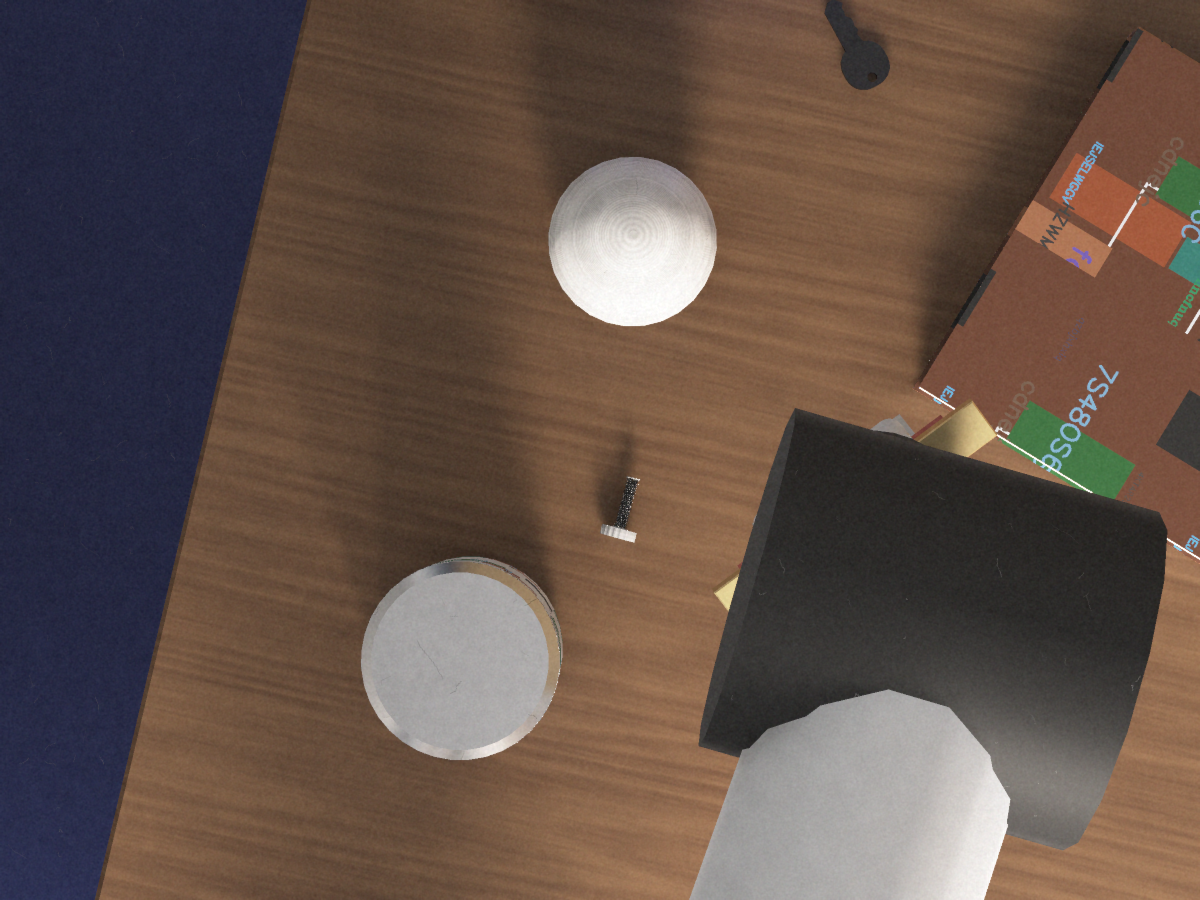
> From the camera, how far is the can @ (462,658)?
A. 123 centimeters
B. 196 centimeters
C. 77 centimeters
A.
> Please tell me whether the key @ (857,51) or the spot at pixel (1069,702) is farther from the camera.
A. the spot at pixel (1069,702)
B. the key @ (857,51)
B.
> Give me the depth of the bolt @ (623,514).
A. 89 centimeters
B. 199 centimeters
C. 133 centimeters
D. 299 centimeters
C.
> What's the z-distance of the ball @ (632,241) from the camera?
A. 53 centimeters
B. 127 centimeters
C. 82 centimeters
B.
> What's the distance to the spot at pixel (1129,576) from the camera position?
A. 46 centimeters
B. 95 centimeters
B.
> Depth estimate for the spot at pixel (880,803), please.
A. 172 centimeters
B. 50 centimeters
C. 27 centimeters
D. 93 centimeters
D.
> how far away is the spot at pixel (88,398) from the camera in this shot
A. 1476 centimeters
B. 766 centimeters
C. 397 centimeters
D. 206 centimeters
D.
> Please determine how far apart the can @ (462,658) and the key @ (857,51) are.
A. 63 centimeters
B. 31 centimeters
B.
